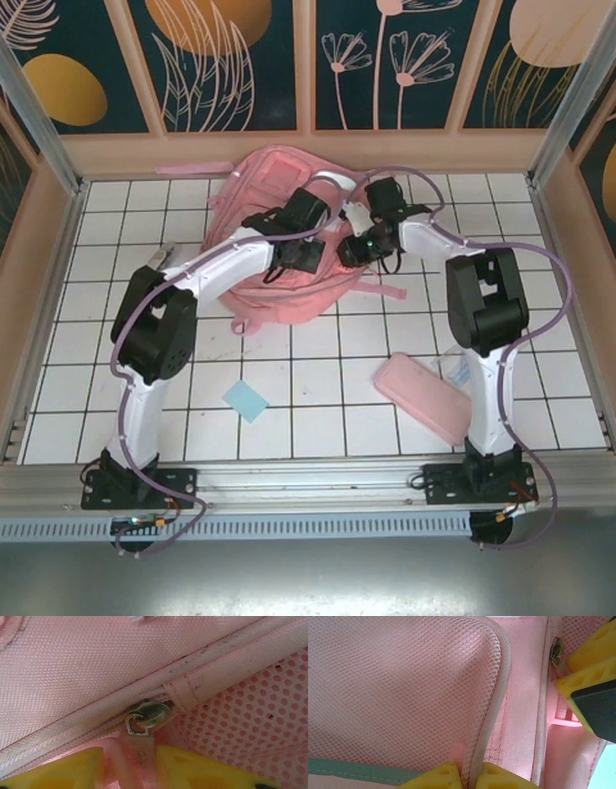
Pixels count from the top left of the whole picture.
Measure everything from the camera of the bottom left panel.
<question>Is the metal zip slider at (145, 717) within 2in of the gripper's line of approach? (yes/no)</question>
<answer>yes</answer>
